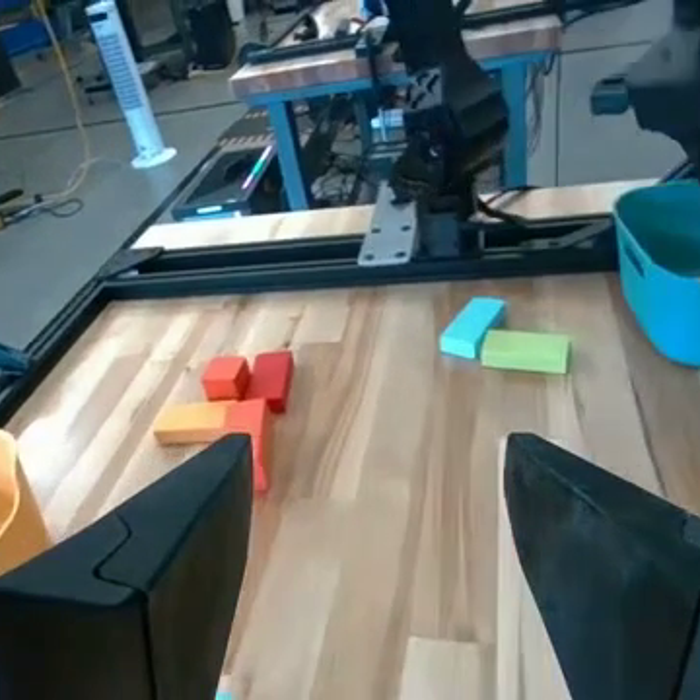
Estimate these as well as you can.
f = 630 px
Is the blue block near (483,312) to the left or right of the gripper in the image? Right
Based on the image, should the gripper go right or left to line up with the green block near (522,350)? Right
